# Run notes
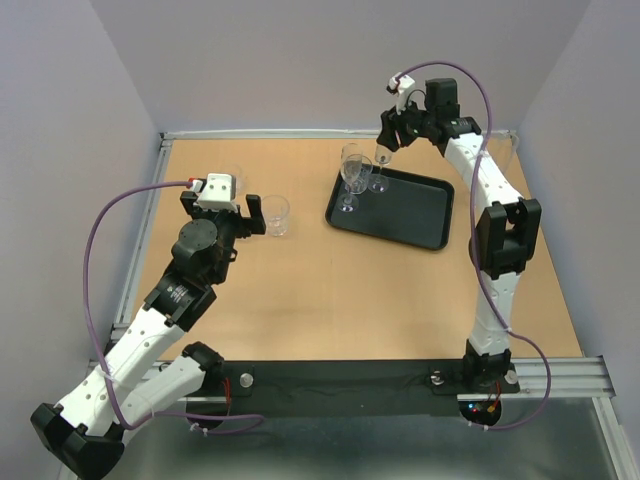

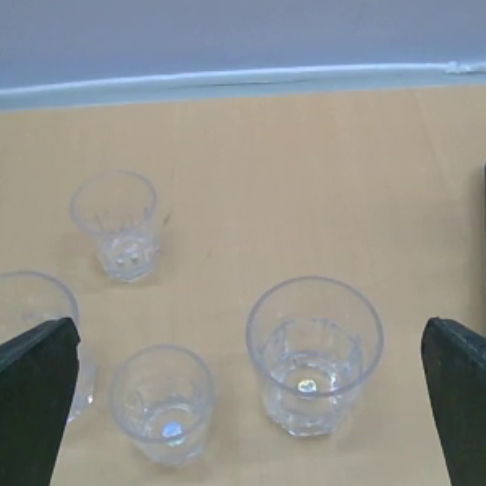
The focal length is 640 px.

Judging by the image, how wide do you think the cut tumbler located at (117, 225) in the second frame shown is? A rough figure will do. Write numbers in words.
five centimetres
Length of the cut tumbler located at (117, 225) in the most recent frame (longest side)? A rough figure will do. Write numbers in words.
nine centimetres
